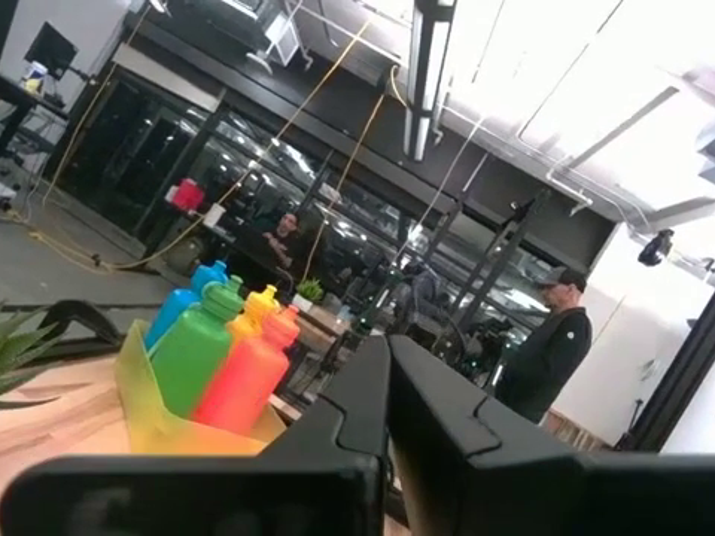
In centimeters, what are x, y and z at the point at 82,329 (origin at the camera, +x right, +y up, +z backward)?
(-38.8, -8.7, -66.8)

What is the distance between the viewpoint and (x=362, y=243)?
5.078 m

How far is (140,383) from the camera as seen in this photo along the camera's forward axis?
0.548m

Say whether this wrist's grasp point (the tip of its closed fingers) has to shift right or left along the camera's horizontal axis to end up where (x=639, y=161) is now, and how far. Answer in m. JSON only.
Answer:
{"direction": "right", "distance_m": 2.336}

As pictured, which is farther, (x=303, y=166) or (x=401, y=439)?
(x=303, y=166)

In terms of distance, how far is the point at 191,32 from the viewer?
5253mm

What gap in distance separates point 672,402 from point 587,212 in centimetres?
508.0

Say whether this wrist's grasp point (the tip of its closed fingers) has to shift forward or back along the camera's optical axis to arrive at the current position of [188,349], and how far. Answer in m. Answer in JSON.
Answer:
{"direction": "forward", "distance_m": 0.445}

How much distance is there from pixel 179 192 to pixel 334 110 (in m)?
1.848

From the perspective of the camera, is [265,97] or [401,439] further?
[265,97]

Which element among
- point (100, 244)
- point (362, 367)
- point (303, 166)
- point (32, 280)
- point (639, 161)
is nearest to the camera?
point (362, 367)

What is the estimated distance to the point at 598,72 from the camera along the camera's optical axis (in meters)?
3.355

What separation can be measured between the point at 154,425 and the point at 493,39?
387.0 cm

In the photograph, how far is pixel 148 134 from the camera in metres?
5.149

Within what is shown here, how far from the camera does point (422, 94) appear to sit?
3.299 metres

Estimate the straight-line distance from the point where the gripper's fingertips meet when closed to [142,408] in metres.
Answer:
0.488

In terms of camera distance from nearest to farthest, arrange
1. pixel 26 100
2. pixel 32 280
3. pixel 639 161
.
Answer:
pixel 32 280 → pixel 26 100 → pixel 639 161

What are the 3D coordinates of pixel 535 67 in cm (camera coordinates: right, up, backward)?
(134.2, 151.4, -366.9)

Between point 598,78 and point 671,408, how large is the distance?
3357 millimetres

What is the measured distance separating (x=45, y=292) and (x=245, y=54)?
134.27 inches

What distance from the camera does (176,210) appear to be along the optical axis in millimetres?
4693

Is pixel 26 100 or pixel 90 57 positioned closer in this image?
pixel 26 100

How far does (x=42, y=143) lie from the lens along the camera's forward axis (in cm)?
485.9

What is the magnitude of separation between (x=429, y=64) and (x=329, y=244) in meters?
2.474

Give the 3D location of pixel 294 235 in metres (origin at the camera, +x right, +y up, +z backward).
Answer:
(-0.651, 0.325, -4.932)

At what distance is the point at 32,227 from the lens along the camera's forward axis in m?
3.957

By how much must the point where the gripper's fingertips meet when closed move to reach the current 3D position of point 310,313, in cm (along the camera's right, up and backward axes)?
(-22.8, -19.1, -213.1)
